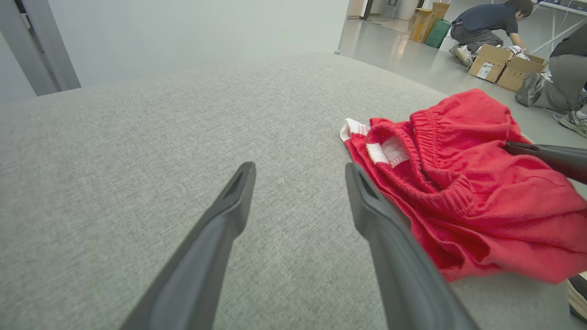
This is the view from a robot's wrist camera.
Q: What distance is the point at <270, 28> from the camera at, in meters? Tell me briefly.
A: Roughly 0.714 metres from the viewpoint.
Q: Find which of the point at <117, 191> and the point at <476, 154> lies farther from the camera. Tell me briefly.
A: The point at <476, 154>.
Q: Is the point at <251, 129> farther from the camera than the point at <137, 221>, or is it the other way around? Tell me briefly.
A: the point at <251, 129>
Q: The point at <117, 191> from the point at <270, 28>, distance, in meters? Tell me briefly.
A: ~0.732 metres
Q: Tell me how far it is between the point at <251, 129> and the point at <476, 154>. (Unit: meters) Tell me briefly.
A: approx 0.189 metres
